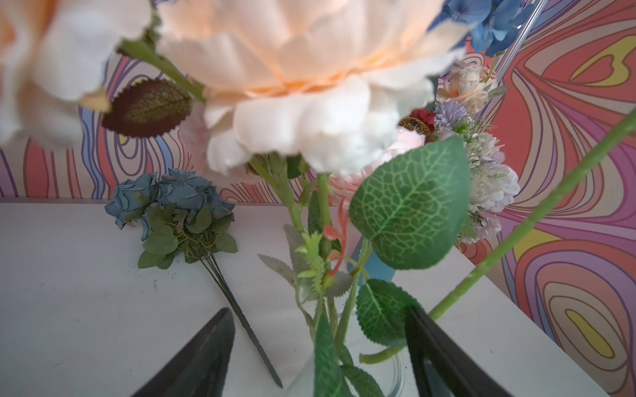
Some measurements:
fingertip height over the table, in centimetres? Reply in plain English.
I'd estimate 27.8 centimeters.
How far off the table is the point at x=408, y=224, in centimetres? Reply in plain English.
It's 33.0 centimeters up.
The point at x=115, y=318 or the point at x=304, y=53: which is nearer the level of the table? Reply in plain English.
It's the point at x=115, y=318.
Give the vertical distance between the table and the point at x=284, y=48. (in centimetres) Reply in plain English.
Its height is 36.6 centimeters.
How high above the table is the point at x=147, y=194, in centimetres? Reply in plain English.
It's 9.8 centimeters up.
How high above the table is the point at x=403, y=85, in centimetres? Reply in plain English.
Its height is 36.6 centimeters.
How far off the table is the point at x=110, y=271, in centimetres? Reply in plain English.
It's 0.0 centimeters up.
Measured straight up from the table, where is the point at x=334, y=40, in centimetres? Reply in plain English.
It's 36.9 centimeters up.
